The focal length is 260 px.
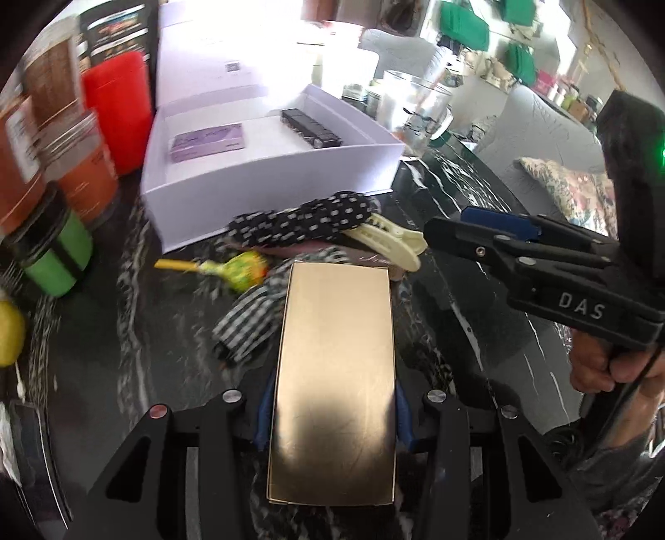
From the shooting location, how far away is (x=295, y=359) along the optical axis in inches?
3.52

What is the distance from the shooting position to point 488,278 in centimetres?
20.7

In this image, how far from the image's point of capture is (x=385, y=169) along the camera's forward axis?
221mm

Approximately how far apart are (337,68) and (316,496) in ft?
1.618

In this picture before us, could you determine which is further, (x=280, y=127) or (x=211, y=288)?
(x=280, y=127)

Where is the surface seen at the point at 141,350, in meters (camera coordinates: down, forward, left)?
(0.045, 0.128, 0.123)

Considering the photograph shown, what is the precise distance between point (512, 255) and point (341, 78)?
41.9 centimetres

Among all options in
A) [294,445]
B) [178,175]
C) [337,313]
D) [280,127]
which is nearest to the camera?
[294,445]

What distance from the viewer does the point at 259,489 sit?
0.327ft

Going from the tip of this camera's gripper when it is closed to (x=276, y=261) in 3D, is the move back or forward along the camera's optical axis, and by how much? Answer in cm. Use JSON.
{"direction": "forward", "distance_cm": 5.0}

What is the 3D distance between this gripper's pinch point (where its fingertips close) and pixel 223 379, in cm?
6.6

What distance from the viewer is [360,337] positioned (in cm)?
9.6

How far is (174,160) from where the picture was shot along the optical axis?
0.742 ft

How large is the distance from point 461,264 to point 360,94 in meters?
0.429

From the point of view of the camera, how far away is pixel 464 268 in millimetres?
208

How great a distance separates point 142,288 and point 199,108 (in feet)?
0.849

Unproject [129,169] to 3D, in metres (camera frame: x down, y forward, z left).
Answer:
(-0.133, 0.210, 0.240)

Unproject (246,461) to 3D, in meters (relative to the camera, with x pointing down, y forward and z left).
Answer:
(0.098, 0.108, 0.046)

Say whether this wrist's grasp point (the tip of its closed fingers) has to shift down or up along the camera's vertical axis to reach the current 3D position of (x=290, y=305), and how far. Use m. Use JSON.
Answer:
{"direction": "up", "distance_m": 0.025}

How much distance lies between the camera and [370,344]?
0.095 meters

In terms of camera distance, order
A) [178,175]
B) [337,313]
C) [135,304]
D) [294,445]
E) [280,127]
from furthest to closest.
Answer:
[280,127]
[178,175]
[135,304]
[337,313]
[294,445]

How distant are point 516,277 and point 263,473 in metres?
0.151

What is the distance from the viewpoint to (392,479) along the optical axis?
0.068 m

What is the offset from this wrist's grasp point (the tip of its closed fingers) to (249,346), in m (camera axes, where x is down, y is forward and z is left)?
(0.001, 0.003, 0.045)

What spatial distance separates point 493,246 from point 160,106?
378mm

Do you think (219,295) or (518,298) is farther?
(219,295)

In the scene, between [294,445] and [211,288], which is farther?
[211,288]
